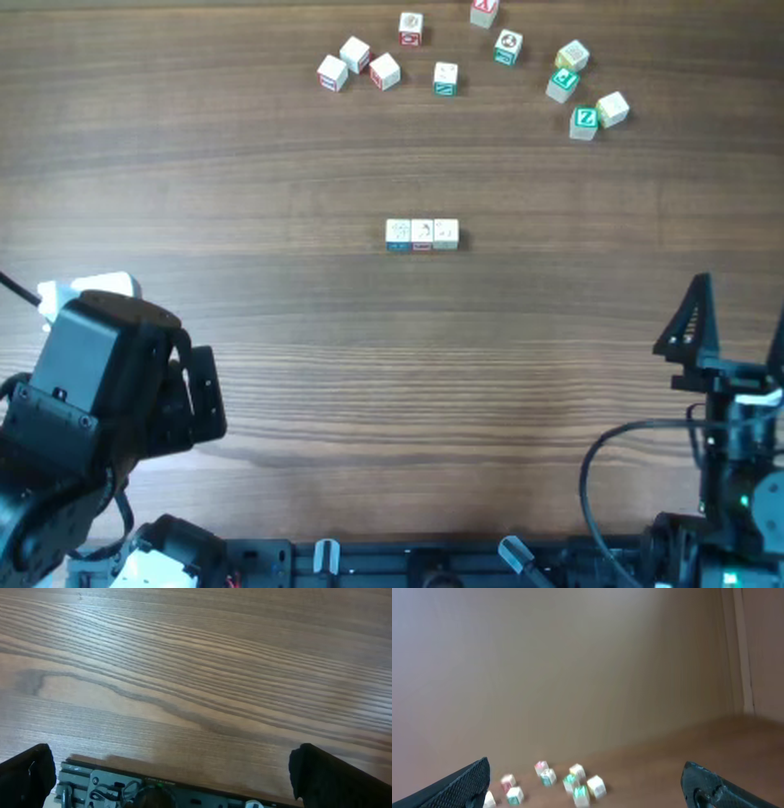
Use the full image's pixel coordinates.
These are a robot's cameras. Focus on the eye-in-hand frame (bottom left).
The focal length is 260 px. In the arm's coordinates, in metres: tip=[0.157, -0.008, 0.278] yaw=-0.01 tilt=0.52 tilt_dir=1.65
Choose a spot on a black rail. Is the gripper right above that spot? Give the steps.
Black rail: pixel (160, 791)
Where the gripper would land: (185, 702)
Gap right in the image ≈ -0.034 m
Gap up in the image ≈ -0.121 m
Image right, in the arm's axes = (cos(yaw), sin(yaw)) = (cos(-0.01), sin(-0.01)) = (1.000, -0.010)
Image up, in the arm's axes = (-sin(yaw), cos(yaw)) = (0.010, 1.000)
Move = gap right × image right + gap up × image up = -0.034 × (1.000, -0.010) + (-0.121) × (0.010, 1.000) = (-0.035, -0.121) m
Target = tip + move = (0.157, -0.008) + (-0.035, -0.121) = (0.122, -0.129) m
Length of the move = √((-0.035)² + (-0.121)²) = 0.126 m
Lined up (within 0.02 m)? 0.126 ≥ 0.02, so no
